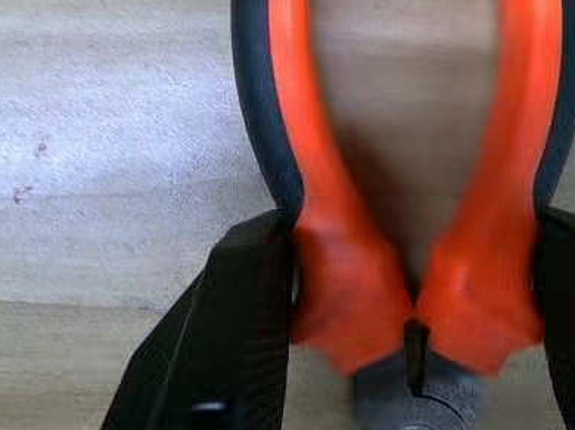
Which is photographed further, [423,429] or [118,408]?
[423,429]

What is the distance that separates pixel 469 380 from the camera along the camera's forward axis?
0.092 meters

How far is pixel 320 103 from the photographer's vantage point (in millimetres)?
89

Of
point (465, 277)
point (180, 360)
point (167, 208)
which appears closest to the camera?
point (180, 360)

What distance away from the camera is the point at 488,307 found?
87 millimetres

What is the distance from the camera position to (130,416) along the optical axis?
0.065 m

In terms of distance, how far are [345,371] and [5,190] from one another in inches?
2.78

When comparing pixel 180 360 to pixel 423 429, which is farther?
pixel 423 429

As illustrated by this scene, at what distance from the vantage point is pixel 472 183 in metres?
0.091

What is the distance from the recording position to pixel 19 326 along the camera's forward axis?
0.385ft

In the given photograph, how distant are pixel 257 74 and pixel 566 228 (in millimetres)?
51

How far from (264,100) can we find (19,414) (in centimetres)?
7.9

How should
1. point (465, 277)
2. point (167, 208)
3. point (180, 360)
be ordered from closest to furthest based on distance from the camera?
point (180, 360)
point (465, 277)
point (167, 208)

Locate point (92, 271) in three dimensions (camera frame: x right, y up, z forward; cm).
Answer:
(-3.6, -1.0, 11.5)

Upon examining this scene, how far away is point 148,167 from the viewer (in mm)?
110

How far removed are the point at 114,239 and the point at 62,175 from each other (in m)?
0.015

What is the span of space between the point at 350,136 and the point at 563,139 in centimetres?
3.7

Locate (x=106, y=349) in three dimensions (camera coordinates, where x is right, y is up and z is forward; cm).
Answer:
(-3.4, -2.5, 11.6)

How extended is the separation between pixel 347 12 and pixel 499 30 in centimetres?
2.8

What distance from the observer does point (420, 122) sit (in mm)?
103

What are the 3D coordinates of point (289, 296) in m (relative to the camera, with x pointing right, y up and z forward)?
(0.001, -0.013, 0.094)

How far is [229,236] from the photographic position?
86mm

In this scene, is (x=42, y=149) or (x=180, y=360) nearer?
(x=180, y=360)
